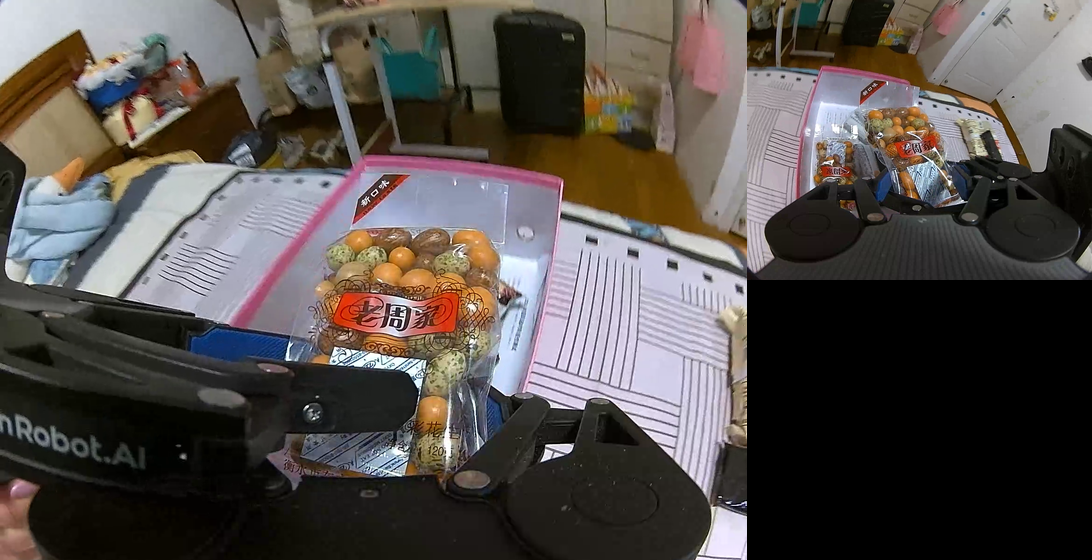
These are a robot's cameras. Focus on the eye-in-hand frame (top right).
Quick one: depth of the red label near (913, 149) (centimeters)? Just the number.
17.5
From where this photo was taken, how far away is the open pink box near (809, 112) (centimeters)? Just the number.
21.0
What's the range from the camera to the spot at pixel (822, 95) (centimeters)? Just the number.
31.4
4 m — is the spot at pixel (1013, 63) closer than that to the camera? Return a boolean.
True
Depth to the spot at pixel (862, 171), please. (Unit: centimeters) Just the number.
27.4
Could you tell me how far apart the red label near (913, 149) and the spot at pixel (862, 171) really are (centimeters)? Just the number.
15.0
